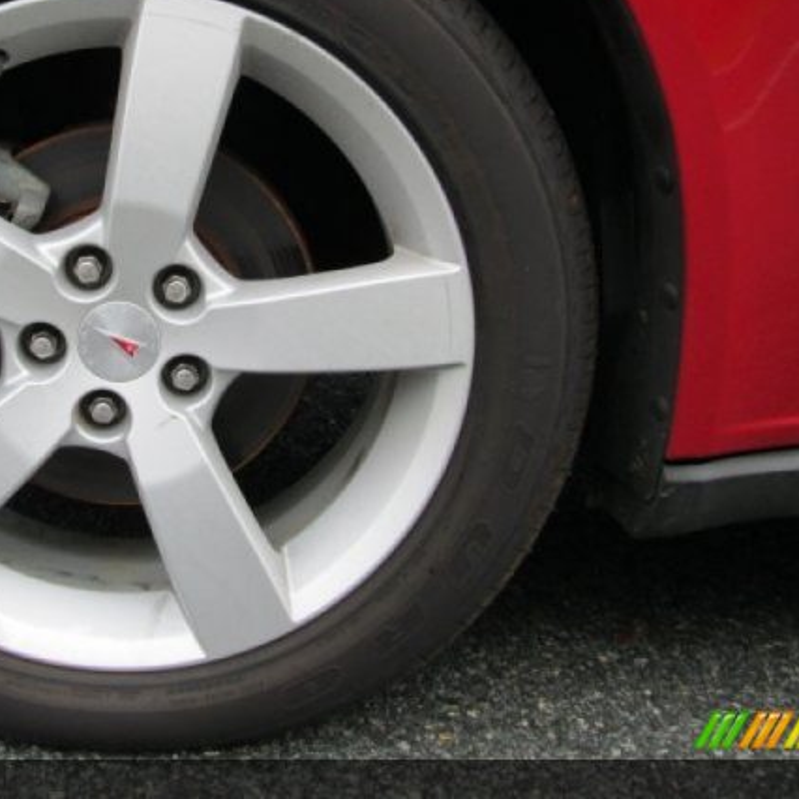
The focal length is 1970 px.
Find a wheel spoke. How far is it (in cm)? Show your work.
Location: (342, 321)
Endpoints: (180, 336), (469, 306)
Apparent size = sqrt((469 - 180)^2 + (336 - 306)^2) = 291 px
True size: about 20.5 cm
Depth = focal length * true size / apparent size = 1970 * 20.5 / 291 = 138.8 cm
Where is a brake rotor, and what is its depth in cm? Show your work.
Location: (233, 244)
Endpoints: (109, 124), (233, 469)
Apparent size = sqrt((233 - 109)^2 + (469 - 124)^2) = 367 px
True size: about 28.7 cm
Depth = focal length * true size / apparent size = 1970 * 28.7 / 367 = 154.1 cm
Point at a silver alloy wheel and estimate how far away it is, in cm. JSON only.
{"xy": [162, 430], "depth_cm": 140.5}
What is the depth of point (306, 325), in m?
1.390
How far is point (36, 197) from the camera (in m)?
1.481
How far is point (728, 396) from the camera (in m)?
1.387
